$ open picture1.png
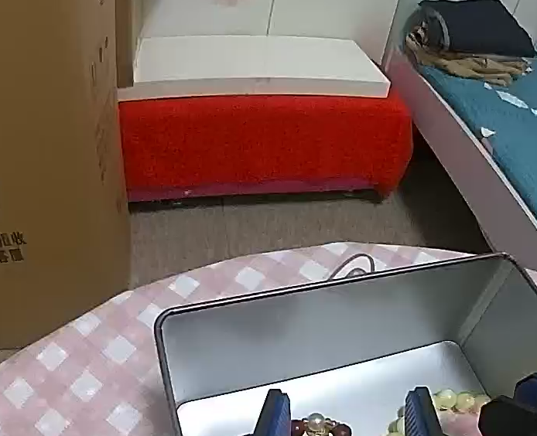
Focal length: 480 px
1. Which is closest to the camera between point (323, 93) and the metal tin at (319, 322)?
The metal tin at (319, 322).
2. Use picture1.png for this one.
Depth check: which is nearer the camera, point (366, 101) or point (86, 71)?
Point (86, 71).
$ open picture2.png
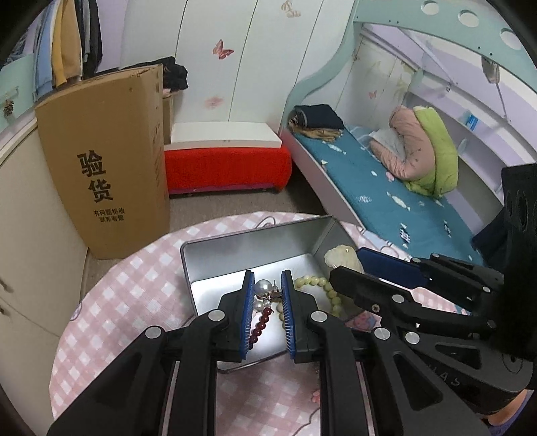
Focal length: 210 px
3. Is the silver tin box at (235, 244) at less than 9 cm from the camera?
No.
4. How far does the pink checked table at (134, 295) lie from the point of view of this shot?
Approx. 17 cm.
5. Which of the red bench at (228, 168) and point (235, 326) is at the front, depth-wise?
Point (235, 326).
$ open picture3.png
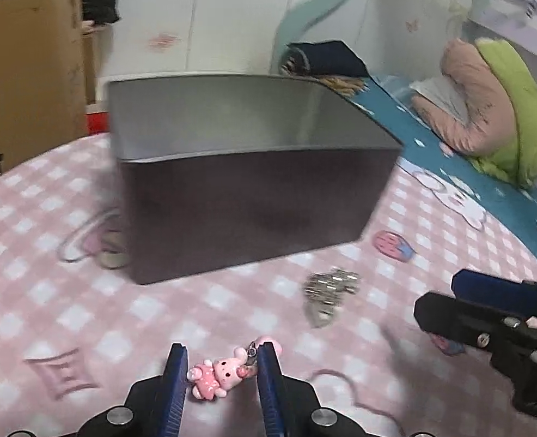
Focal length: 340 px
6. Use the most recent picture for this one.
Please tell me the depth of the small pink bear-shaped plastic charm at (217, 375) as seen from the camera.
Approx. 12 cm.
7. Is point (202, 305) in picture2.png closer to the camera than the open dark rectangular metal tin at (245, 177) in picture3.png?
No.
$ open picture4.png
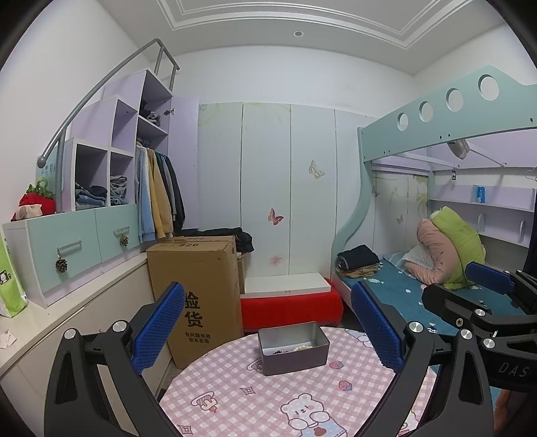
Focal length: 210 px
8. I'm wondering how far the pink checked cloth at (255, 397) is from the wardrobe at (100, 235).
Approx. 89 cm.
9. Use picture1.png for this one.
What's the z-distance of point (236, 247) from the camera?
Approx. 127 cm.
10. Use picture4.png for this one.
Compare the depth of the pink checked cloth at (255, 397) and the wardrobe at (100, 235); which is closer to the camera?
The pink checked cloth.
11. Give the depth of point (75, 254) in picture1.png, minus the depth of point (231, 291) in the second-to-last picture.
69 cm.
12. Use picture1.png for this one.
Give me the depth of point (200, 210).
Approx. 136 cm.
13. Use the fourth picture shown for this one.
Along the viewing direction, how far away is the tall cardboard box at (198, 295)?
Approx. 99 cm.
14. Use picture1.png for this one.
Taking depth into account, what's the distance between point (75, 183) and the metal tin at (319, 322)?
Approx. 68 cm.
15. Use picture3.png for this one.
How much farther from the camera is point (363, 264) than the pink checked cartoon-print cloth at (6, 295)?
Approx. 7 cm.
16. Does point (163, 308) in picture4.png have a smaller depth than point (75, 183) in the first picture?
Yes.
